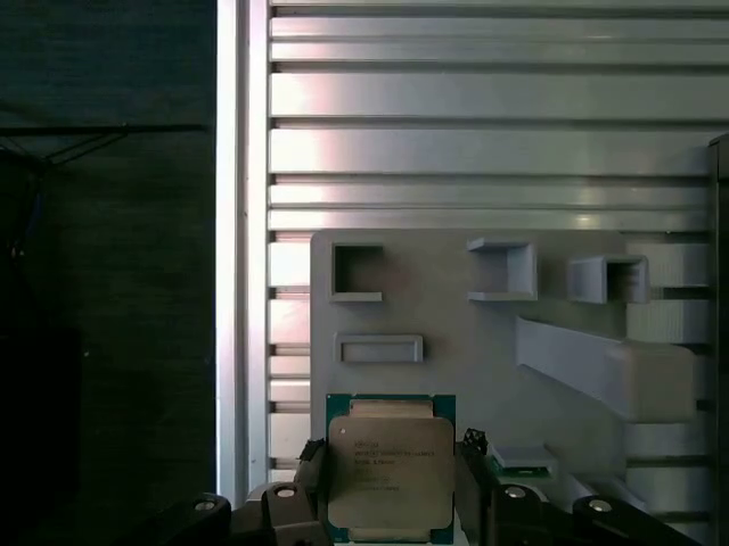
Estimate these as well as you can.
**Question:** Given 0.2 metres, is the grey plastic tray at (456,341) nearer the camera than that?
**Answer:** no

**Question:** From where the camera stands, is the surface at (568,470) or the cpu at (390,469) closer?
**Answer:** the cpu at (390,469)

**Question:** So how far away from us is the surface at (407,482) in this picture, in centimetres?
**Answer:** about 15.2 centimetres

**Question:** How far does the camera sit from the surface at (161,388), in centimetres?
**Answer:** about 114.6 centimetres

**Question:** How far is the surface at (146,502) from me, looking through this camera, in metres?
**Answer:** about 1.148 metres

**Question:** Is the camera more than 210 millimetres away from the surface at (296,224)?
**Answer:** yes

